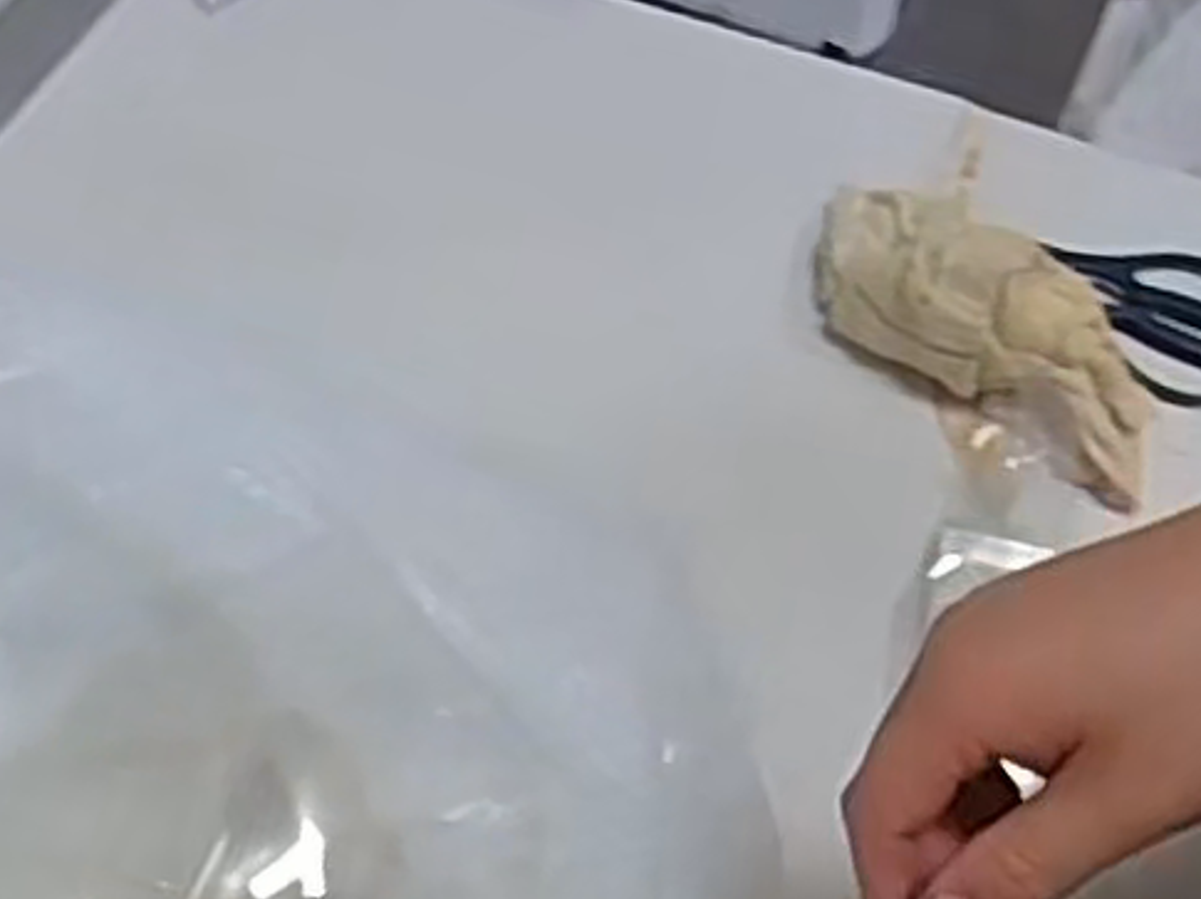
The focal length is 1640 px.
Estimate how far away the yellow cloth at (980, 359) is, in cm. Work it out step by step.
Edge pixels: (820, 218), (1151, 415)
Real span ≈ 18.1 cm
Apparent span = √((1151 − 820)² + (415 − 218)²) = 385 px
Depth = focal length × real span / apparent span = 1640 × 18.1 / 385 = 77.1 cm
